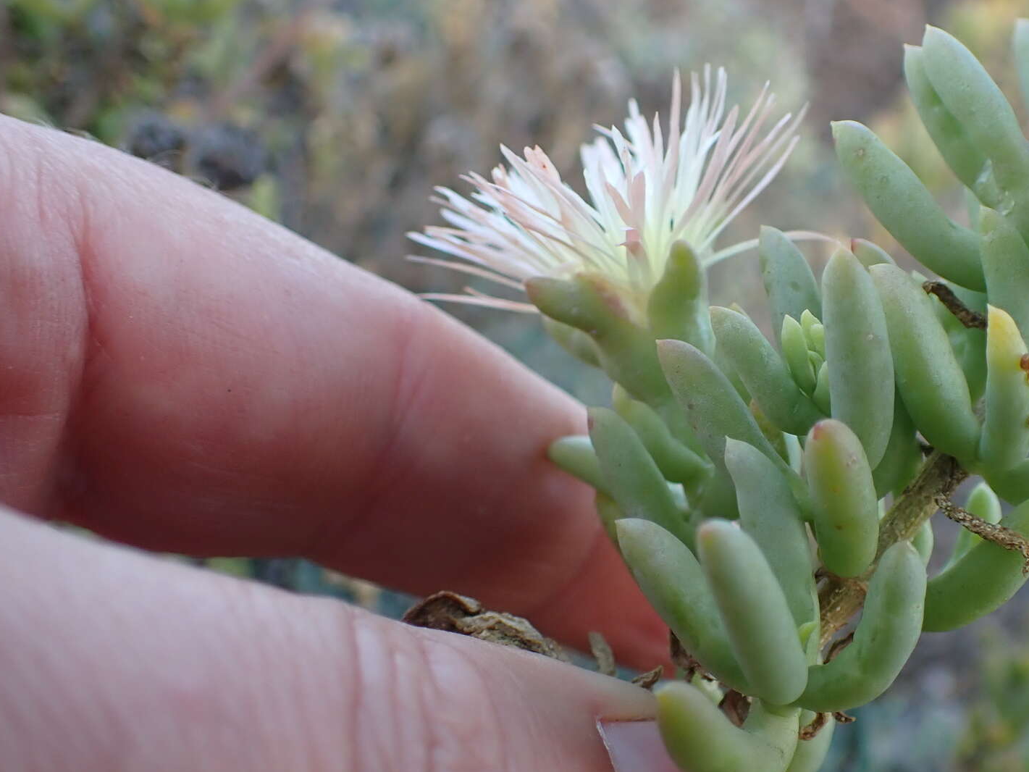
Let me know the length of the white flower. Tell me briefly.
Physically, the white flower is about 29mm in length.
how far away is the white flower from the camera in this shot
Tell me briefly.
Seen from the camera, the white flower lies at a depth of 106mm.
